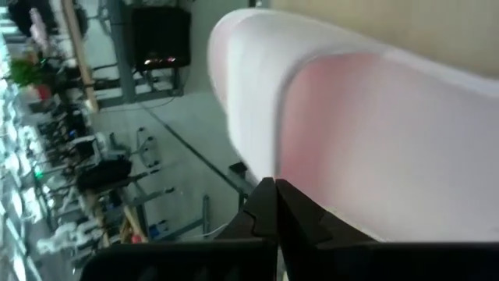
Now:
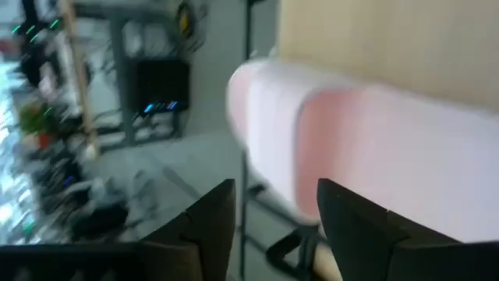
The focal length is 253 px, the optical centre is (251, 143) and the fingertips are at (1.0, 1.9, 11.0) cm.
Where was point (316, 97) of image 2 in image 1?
[313, 63]
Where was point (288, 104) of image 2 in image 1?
[272, 72]
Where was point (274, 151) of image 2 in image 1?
[252, 129]
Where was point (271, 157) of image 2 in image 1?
[250, 135]
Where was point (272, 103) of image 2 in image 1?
[253, 69]
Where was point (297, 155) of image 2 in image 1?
[280, 135]
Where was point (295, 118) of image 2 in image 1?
[278, 91]
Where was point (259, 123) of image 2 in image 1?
[238, 93]
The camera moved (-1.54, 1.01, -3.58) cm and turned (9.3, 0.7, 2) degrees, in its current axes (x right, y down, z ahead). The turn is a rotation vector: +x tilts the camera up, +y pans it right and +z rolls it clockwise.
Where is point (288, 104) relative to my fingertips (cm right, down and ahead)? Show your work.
Match in image 1: (272, 72)
Lens distortion: small
Without the rotation = (272, 72) rotated by (-9.3, -0.7, -2) degrees = (267, 114)
Disparity in x = 267 − 288 = -21 px
Pixels from centre = 267 − 251 = 16 px
Depth = (focal length × move right − pixels from centre × move ahead) / disparity = (253 × (-1.54) − 16 × (-3.58)) / (-21) = (-389.62 − (-57.28)) / (-21) = -332.34 / (-21) = 15.8 cm
Right of the camera = (x − centre x) × depth / focal length = (288 − 251) × 15.8 / 253 = 2.3 cm
Down from the camera = (y − centre y) × depth / focal length = (104 − 143) × 15.8 / 253 = -2.4 cm
From the fingertips = (right, down, depth) − fingertips = (2.3, -2.4, 15.8) − (1.0, 1.9, 11.0) = (1.3, -4.3, 4.8) cm
If I closed now, would that point be between the fingertips? no
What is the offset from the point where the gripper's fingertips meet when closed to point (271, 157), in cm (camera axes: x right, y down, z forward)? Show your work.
Match in image 1: (250, 135)
Lens distortion: small
Without the rotation = (250, 135) rotated by (-9.3, -0.7, -2) degrees = (247, 176)
Disparity in x = 247 − 271 = -24 px
Pixels from centre = 247 − 251 = -4 px
Depth = (focal length × move right − pixels from centre × move ahead) / disparity = (253 × (-1.54) − (-4) × (-3.58)) / (-24) = (-389.62 − 14.32) / (-24) = -403.94 / (-24) = 16.8 cm
Right of the camera = (x − centre x) × depth / focal length = (271 − 251) × 16.8 / 253 = 1.3 cm
Down from the camera = (y − centre y) × depth / focal length = (157 − 143) × 16.8 / 253 = 0.9 cm
From the fingertips = (right, down, depth) − fingertips = (1.3, 0.9, 16.8) − (1.0, 1.9, 11.0) = (0.3, -1.0, 5.8) cm
If I closed now, would that point be between the fingertips? no
